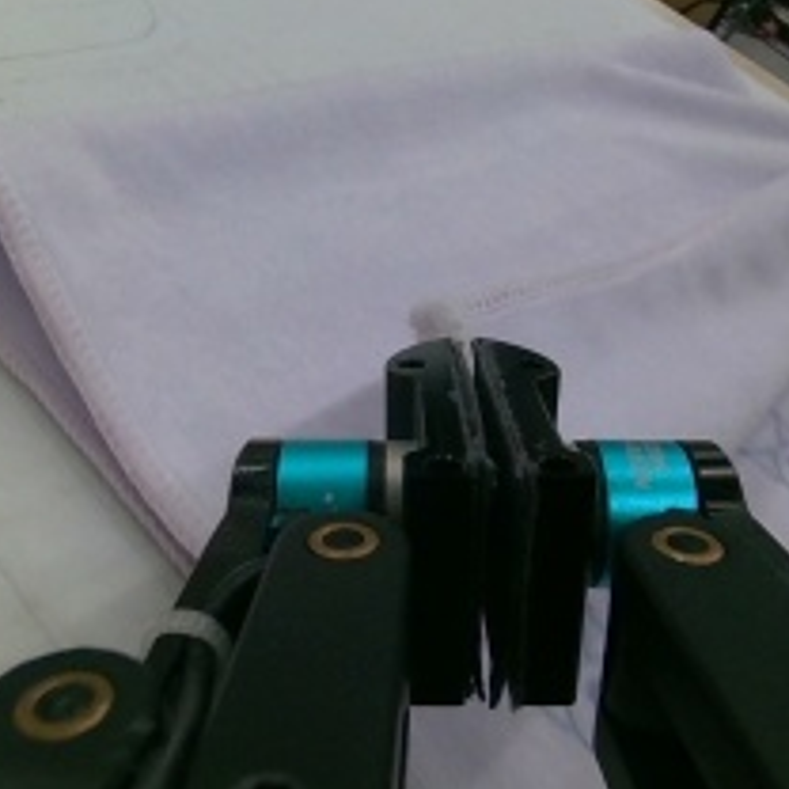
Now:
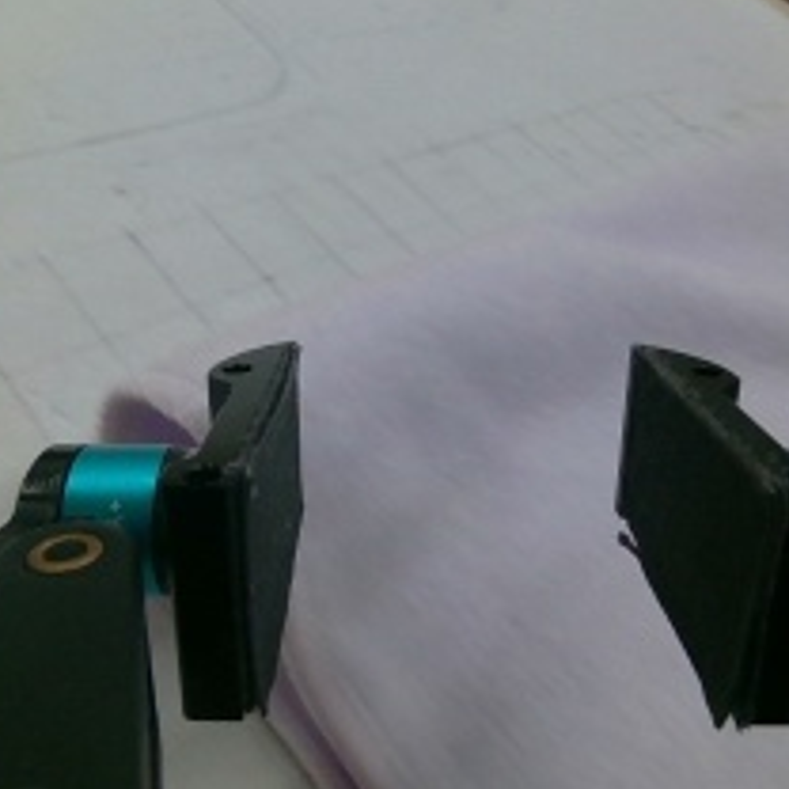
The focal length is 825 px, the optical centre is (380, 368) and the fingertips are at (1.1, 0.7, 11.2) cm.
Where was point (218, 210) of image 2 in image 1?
[86, 118]
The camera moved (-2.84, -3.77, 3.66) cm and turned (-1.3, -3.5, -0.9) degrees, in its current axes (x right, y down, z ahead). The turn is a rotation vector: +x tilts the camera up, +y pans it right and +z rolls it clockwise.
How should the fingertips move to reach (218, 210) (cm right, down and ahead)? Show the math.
Same point in image 1: (86, 118)
Lens distortion: small
Without the rotation = (86, 118) rotated by (1.3, 3.5, 0.9) degrees = (144, 98)
Disparity in y = 98 - 210 = -112 px
Pixels from centre = 98 - 368 = -270 px
Depth = (focal length × move down - pixels from centre × move ahead) / disparity = (825 × (-3.77) - (-270) × 3.66) / (-112) = (-3110.25 - (-988.2)) / (-112) = -2122.05 / (-112) = 18.9 cm
Right of the camera = (x - centre x) × depth / focal length = (218 - 380) × 18.9 / 825 = -3.7 cm
Down from the camera = (y - centre y) × depth / focal length = (210 - 368) × 18.9 / 825 = -3.6 cm
Offset = (right, down, depth) - fingertips = (-3.7, -3.6, 18.9) - (1.1, 0.7, 11.2) = (-4.8, -4.3, 7.7) cm
Between the fingers? no
